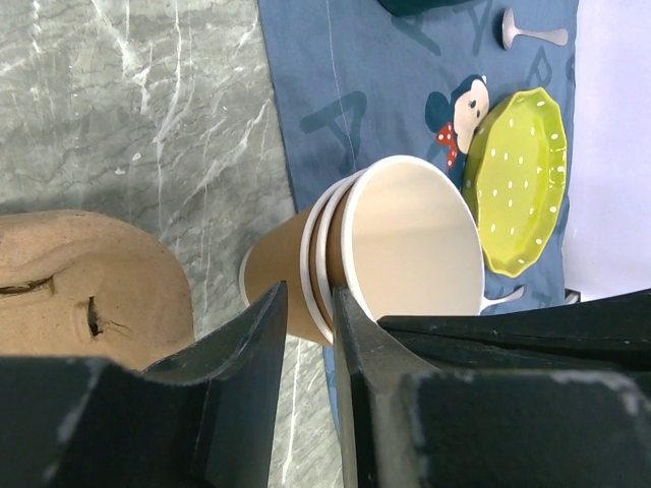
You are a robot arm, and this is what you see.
Relative to the surface at x=644, y=327, the surface at x=130, y=146 is further back by 10.4 centimeters.
The distance between the lens and the surface at x=525, y=96 is 38.7 centimeters.
The z-distance from the camera to the surface at x=217, y=218 is 23.5 centimeters.
Seen from the camera, the surface at x=471, y=308 lies at a depth of 19.6 centimeters.
The direct distance between the surface at x=518, y=363 and the surface at x=619, y=226 works out to 58.1 centimeters.
